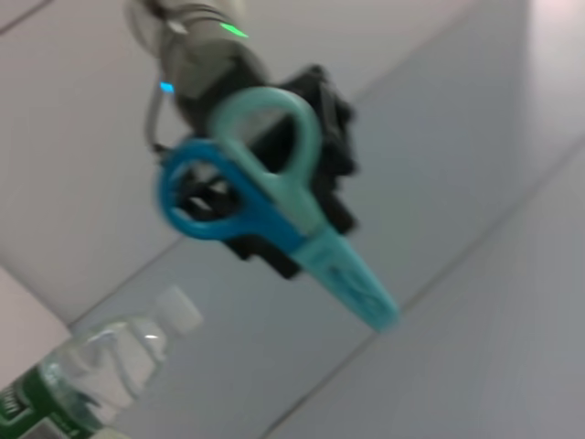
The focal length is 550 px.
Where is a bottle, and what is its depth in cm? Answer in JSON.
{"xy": [74, 393], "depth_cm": 33.7}
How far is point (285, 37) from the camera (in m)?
0.88
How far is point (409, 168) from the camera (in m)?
0.79
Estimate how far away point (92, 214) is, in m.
0.82
